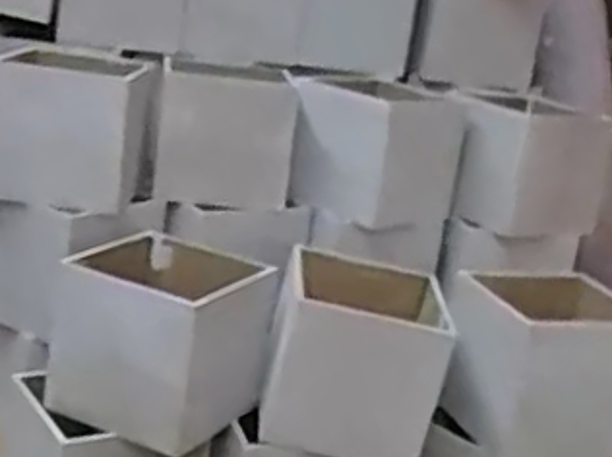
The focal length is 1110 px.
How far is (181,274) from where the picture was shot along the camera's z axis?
825mm

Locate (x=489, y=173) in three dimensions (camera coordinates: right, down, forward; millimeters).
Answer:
(165, -50, 995)

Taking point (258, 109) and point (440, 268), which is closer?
point (258, 109)

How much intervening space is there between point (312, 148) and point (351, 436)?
0.861ft

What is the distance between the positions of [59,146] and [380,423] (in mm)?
377

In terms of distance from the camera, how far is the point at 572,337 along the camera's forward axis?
768 millimetres

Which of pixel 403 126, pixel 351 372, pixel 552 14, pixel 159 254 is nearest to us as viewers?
pixel 351 372

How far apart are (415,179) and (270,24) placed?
22.1cm

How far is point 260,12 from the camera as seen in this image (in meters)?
1.05

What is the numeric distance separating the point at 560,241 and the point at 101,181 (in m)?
0.41

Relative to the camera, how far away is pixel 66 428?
76.1cm

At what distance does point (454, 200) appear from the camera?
1000 millimetres

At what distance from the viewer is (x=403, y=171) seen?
970 mm

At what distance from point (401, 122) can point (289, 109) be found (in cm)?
10.9

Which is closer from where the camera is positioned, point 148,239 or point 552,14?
point 148,239

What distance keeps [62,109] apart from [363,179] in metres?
0.26

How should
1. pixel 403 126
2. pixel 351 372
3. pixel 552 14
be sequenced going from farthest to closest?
pixel 552 14 > pixel 403 126 > pixel 351 372

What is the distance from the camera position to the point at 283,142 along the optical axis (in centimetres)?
92.4

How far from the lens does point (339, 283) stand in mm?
826

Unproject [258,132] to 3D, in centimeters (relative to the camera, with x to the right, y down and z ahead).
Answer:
(-3.9, -7.9, 91.6)

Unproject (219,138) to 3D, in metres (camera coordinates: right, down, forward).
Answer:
(-0.071, -0.074, 0.911)

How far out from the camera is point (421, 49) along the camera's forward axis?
1.12 metres
